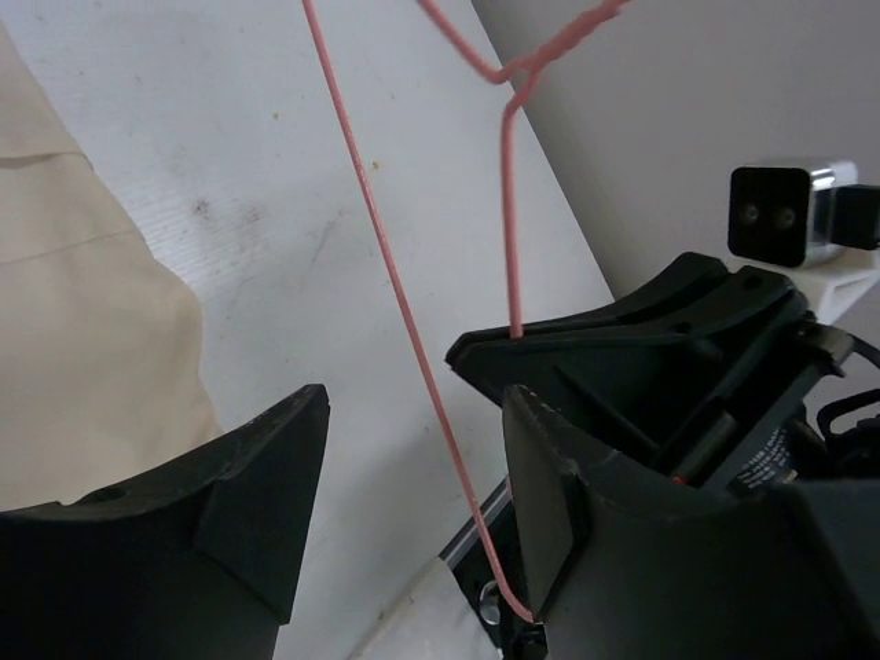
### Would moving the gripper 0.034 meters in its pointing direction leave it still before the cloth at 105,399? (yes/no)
yes

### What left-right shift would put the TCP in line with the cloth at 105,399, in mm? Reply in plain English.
With respect to the gripper tips, the lateral displacement of the cloth at 105,399 is 145 millimeters left.

